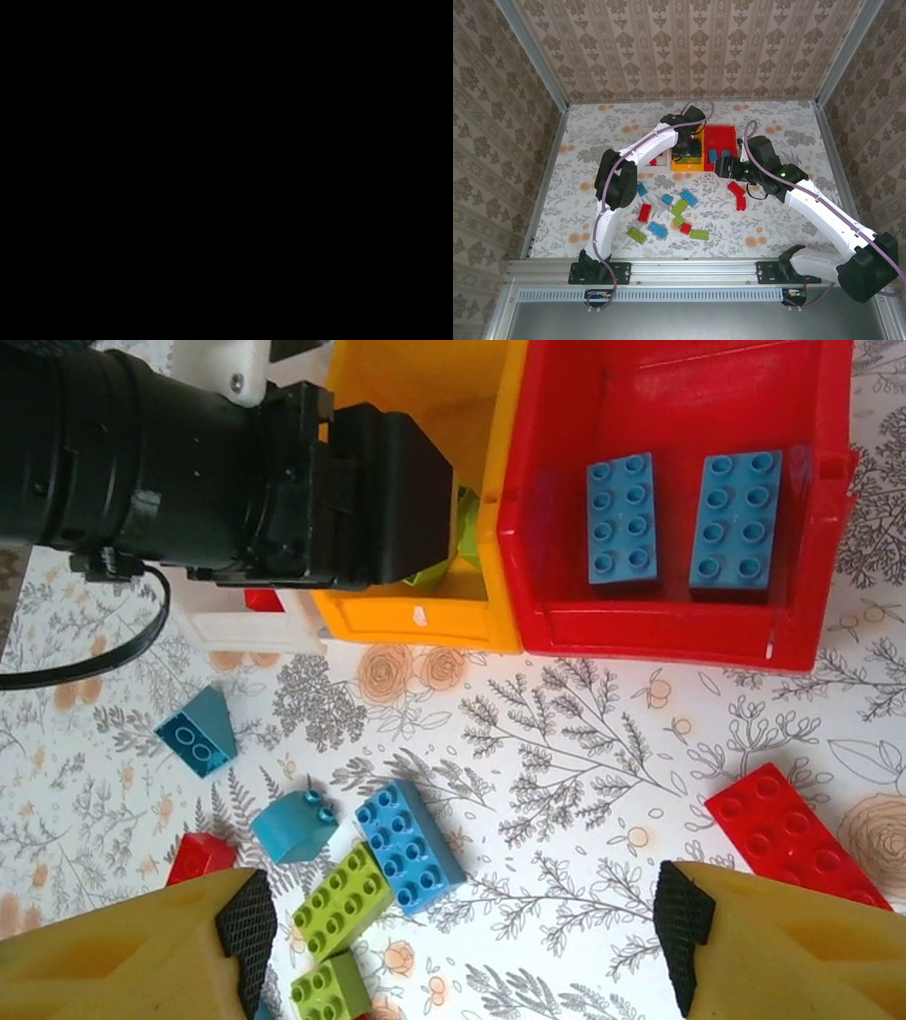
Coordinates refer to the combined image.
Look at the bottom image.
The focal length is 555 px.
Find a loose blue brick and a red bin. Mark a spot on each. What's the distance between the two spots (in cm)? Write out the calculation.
Loose blue brick: at (407, 846), depth: about 28.3 cm
Red bin: at (666, 637), depth: about 23.0 cm
Difference in the image plane: about 15.2 cm
Depth difference = 28.3 - 23.0 = 5.3 cm
Distance = sqrt(difference in the image plane^2 + depth difference^2) = sqrt(15.2^2 + 5.3^2) = 16.1 cm
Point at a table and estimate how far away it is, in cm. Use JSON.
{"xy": [594, 738], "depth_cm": 27.3}
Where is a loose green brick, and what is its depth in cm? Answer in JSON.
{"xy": [339, 900], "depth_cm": 29.9}
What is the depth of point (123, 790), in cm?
44.0
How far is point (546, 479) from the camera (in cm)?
24.5
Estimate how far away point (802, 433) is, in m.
0.252
